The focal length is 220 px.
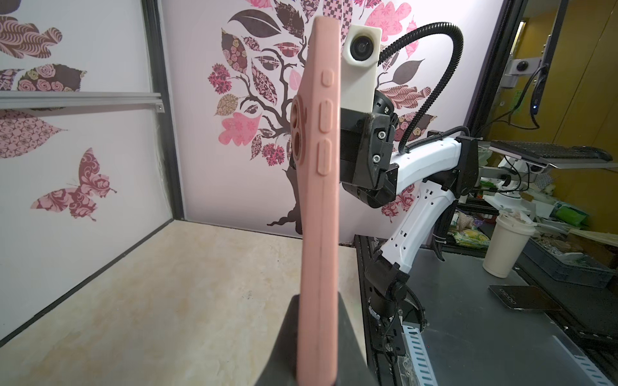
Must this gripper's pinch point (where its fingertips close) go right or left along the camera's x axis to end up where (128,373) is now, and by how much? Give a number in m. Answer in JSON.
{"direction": "left", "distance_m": 0.330}

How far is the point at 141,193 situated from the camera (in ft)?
2.466

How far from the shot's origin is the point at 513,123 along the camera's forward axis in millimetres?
601

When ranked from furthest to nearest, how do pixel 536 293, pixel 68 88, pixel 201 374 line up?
pixel 536 293
pixel 68 88
pixel 201 374

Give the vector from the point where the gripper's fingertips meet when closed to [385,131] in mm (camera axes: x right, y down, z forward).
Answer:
(70, -96, 109)

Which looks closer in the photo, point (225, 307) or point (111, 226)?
point (225, 307)

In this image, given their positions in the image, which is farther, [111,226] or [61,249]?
[111,226]

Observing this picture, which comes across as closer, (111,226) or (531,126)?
(531,126)

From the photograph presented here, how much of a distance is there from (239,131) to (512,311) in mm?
963

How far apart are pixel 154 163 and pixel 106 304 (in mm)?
452

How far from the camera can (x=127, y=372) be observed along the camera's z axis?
0.390 m

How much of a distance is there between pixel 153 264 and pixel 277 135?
52.5cm

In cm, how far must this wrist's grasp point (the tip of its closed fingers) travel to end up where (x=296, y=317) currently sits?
3.4

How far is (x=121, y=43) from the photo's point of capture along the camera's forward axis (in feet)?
2.015

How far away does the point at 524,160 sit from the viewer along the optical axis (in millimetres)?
543

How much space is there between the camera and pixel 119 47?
0.613 metres

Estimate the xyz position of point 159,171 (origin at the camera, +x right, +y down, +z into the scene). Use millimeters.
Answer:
(-581, -41, 821)

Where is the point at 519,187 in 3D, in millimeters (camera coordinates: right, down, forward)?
(646, 13, 675)

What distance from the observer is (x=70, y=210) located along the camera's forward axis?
0.555 metres

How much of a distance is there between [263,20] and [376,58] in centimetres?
61.3

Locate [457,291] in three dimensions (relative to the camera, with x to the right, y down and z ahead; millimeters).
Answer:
(424, 295, 629)

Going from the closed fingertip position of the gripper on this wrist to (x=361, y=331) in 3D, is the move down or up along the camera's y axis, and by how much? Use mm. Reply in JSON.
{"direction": "down", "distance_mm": 269}

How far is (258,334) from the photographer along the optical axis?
47.1 cm

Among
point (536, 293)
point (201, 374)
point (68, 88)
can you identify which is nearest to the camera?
point (201, 374)

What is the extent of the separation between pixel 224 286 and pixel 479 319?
663mm

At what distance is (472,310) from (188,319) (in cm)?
71.2

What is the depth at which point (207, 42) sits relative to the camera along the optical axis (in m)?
0.697
